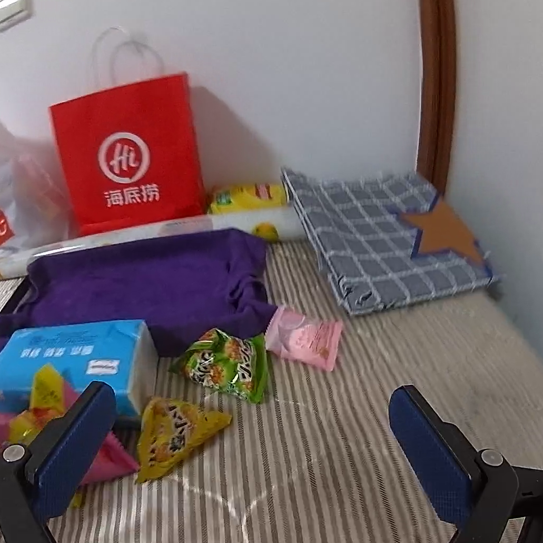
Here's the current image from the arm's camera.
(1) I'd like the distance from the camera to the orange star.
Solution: 42.5 cm
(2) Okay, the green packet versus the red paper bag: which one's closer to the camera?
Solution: the green packet
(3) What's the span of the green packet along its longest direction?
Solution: 7.1 cm
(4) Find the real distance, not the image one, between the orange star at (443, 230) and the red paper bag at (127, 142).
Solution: 49.9 cm
